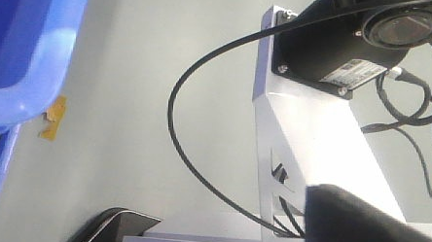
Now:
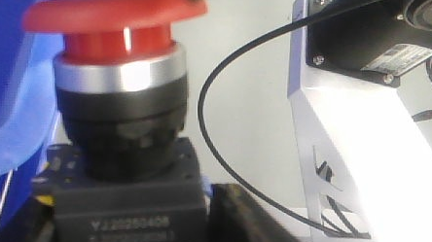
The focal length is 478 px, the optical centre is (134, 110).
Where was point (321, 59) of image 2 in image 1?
[285, 68]
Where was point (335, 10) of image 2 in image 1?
[302, 22]
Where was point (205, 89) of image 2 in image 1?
[178, 89]
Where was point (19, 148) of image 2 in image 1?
[34, 102]
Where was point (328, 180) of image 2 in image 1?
[282, 181]
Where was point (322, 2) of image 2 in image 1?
[289, 17]
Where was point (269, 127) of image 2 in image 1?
[225, 139]
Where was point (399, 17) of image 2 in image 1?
[357, 33]
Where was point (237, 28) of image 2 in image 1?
[202, 42]
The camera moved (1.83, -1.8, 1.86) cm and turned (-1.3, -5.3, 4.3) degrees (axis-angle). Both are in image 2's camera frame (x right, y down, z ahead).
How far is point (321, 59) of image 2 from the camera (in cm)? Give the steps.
Same point in image 1: (285, 68)
Lens distortion: small
Without the rotation = (285, 68) rotated by (1.3, 5.3, -4.3) degrees = (331, 42)
Shift in y = 42 - 59 = -17 px
Pixels from centre = 42 - 110 = -68 px
Depth = (focal length · move down - pixels from centre · move ahead) / shift = (478 · (-1.8) - (-68) · 1.86) / (-17) = (-860.4 - (-126.48)) / (-17) = -733.92 / (-17) = 43.2 cm
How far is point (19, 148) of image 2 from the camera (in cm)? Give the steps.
Same point in image 1: (34, 102)
Lens distortion: small
Without the rotation = (34, 102) rotated by (1.3, 5.3, -4.3) degrees = (79, 97)
Shift in x = 79 - 19 = 60 px
Pixels from centre = 79 - 134 = -55 px
Depth = (focal length · move right - pixels from centre · move ahead) / shift = (478 · 1.83 - (-55) · 1.86) / 60 = (874.74 - (-102.3)) / 60 = 977.04 / 60 = 16.3 cm
